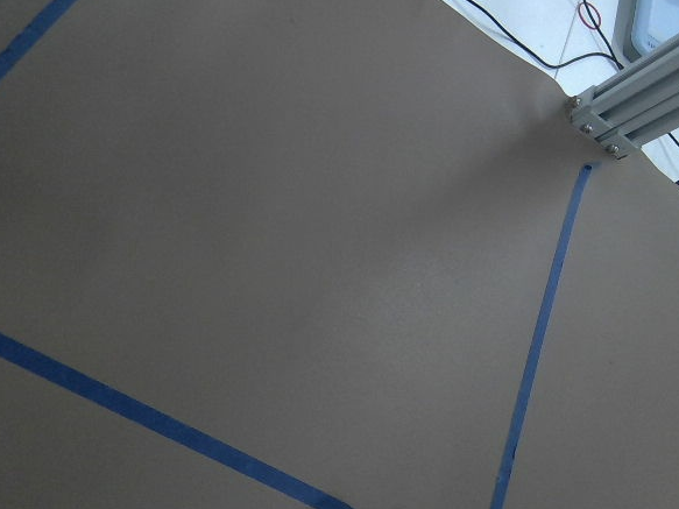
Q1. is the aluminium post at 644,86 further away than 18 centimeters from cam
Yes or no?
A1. Yes.

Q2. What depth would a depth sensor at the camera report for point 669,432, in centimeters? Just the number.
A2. 43.8

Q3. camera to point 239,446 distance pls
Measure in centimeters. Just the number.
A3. 30.4

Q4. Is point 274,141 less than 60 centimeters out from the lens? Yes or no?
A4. Yes.

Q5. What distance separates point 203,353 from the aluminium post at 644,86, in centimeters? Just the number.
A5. 39.0

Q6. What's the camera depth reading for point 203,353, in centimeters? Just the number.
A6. 31.0

